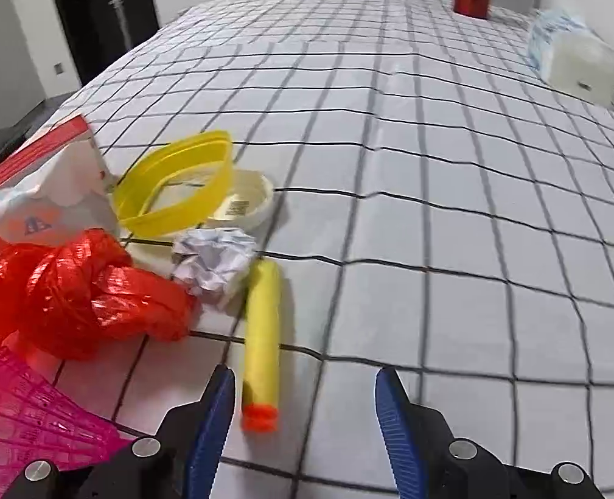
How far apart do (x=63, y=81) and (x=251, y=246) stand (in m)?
3.167

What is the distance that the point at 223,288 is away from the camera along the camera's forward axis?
0.145 m

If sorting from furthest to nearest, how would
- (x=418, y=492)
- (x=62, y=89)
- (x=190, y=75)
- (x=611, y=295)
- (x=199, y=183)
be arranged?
(x=62, y=89) → (x=190, y=75) → (x=199, y=183) → (x=611, y=295) → (x=418, y=492)

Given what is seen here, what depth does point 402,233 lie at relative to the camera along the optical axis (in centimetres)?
17.8

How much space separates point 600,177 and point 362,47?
278mm

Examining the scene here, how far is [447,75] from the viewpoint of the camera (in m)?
0.314

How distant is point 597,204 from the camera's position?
0.196 metres

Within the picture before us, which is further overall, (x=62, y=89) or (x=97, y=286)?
(x=62, y=89)

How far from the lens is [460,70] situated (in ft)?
1.079

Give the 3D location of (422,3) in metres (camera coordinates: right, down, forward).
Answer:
(0.226, -0.495, 0.603)

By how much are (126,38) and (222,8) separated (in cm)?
164.6

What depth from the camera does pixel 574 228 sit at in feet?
0.593

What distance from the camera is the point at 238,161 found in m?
0.227

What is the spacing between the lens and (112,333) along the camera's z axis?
11.8cm

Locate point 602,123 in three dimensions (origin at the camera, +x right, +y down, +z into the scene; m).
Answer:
(0.302, -0.141, 0.281)

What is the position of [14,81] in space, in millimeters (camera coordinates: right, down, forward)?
(-2199, -1369, 1989)

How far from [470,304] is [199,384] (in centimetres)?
11.6

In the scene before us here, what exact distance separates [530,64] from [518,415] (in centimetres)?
45.4

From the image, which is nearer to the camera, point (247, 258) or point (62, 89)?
point (247, 258)

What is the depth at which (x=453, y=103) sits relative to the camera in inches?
10.84

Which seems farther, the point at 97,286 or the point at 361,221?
the point at 361,221

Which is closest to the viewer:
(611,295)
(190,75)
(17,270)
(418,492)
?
(418,492)
